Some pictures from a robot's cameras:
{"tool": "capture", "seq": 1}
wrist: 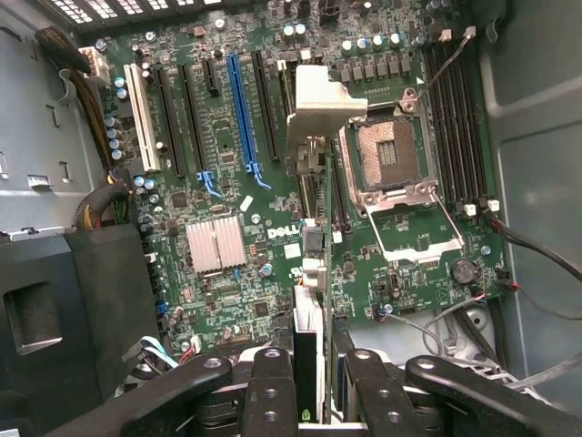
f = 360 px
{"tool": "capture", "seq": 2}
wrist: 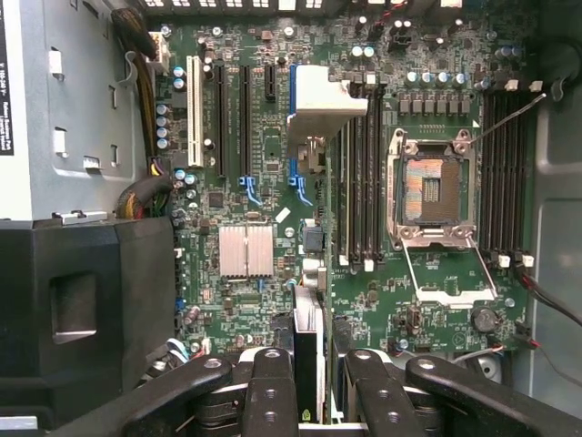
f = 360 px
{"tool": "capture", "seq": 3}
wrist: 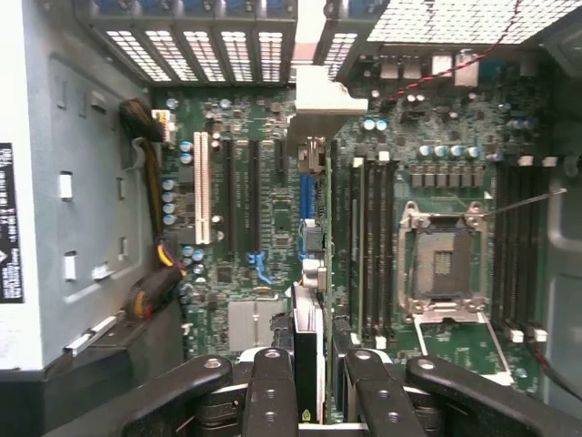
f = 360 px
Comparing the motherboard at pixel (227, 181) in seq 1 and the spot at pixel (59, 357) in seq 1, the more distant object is the motherboard at pixel (227, 181) in seq 1.
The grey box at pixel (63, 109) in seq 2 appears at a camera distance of 18.1 cm.
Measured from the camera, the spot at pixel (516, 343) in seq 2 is 31.9 cm away.
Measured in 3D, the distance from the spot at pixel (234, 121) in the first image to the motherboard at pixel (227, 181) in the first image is 5.1 cm.
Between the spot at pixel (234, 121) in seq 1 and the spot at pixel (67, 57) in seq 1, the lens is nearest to the spot at pixel (67, 57) in seq 1.
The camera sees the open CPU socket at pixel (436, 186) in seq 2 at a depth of 30.5 cm.
